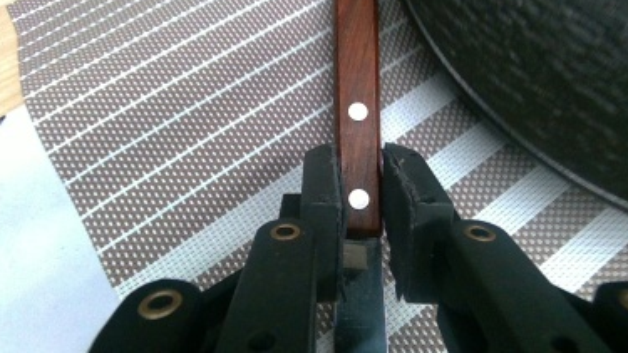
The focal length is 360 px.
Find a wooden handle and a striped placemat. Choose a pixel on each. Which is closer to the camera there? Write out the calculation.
Wooden handle: at (355, 101), depth ≈ 9.8 cm
Striped placemat: at (176, 40), depth ≈ 13.4 cm
Compare the depths: 9.8 < 13.4
Closer to the camera: wooden handle
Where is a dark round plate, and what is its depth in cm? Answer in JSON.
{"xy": [551, 27], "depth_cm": 12.5}
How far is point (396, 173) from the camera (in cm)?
8.4
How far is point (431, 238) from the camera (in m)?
0.072
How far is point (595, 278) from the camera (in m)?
0.108
